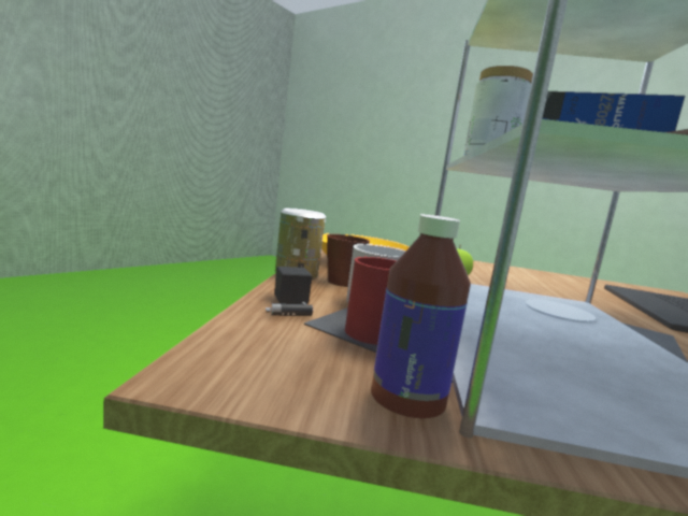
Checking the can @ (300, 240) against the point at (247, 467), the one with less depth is the can @ (300, 240).
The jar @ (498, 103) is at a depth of 58.2 cm.
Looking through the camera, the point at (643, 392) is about 38.0 cm away.
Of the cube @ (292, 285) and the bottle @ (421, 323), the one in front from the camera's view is the bottle.
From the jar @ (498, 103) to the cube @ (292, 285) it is 39.8 cm.
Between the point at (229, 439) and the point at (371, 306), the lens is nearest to the point at (229, 439).
